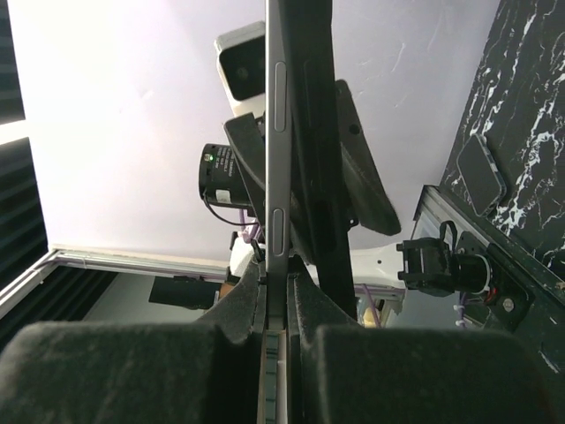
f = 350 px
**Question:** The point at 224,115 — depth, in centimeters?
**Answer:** ~74.8 centimeters

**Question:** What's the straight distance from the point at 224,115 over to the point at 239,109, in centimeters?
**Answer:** ~51.7 centimeters

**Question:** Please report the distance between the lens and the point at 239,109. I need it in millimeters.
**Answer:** ~259 millimeters

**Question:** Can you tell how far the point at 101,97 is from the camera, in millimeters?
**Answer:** ~743 millimeters

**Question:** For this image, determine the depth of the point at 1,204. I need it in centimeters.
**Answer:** ~262.0 centimeters

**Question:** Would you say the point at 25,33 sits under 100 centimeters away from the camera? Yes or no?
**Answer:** yes

